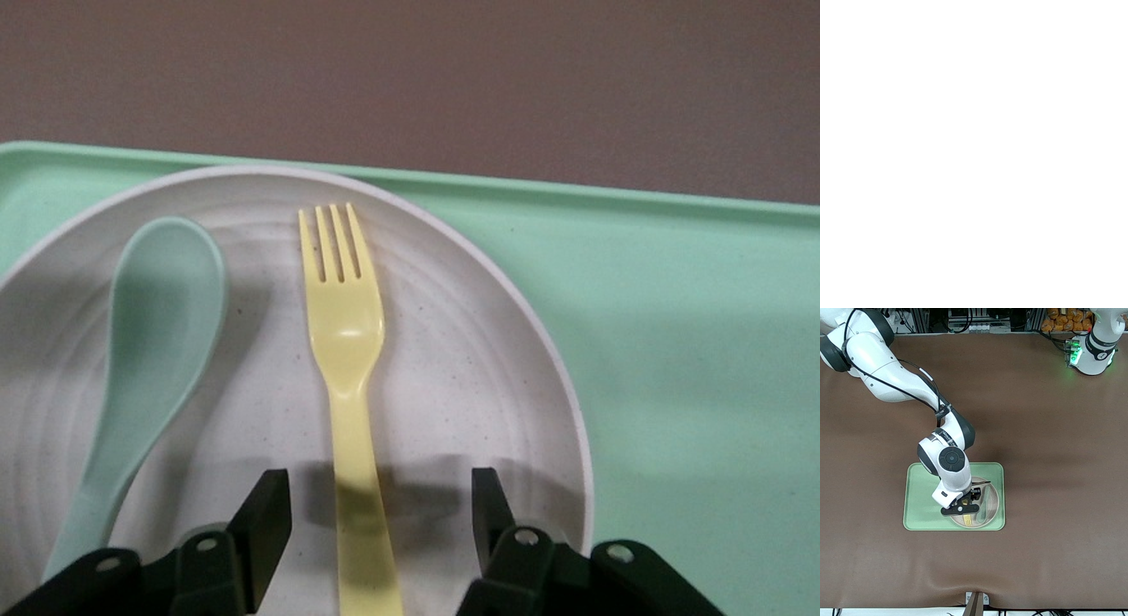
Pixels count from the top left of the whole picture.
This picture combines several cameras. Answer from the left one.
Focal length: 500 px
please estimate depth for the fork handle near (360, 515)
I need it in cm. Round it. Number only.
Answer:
16
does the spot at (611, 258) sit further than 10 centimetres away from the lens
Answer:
Yes.
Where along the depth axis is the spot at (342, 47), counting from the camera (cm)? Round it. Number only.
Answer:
18
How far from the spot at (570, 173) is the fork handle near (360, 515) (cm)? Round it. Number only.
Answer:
14
